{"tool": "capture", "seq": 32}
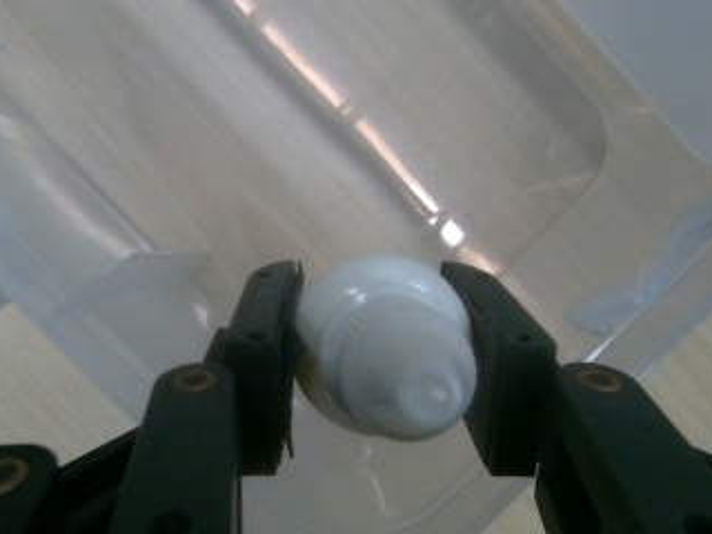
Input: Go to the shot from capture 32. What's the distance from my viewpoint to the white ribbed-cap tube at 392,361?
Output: 72mm, roughly.
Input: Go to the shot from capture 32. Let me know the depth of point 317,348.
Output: I'd estimate 81mm.
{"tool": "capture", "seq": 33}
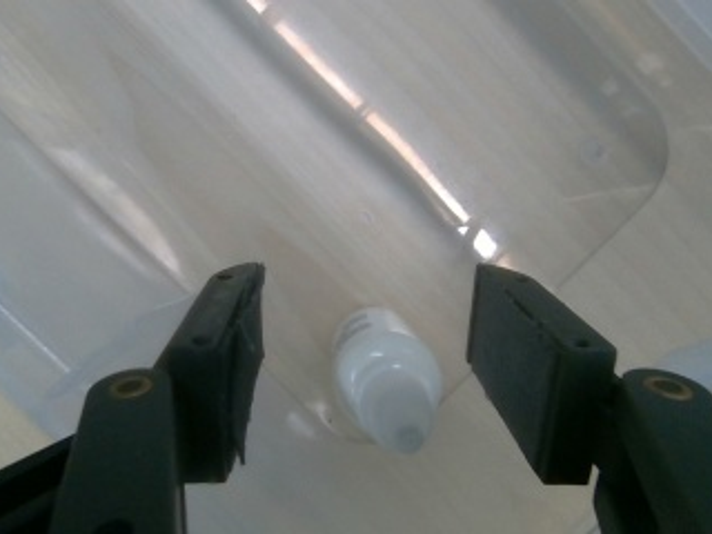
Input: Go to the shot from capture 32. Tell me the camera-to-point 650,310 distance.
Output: Depth: 223mm.
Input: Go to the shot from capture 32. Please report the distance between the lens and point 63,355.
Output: Approximately 199mm.
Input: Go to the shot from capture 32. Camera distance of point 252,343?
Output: About 74mm from the camera.
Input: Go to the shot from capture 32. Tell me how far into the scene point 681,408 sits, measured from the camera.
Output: Around 228mm.
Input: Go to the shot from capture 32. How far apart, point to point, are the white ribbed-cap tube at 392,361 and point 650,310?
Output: About 196mm.
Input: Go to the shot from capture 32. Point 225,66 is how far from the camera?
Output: It's 199mm away.
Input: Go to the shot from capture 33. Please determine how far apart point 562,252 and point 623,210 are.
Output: Best guess: 29mm.
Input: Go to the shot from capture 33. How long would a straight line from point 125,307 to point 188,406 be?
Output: Straight line: 128mm.
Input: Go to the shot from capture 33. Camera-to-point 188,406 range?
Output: Estimated at 72mm.
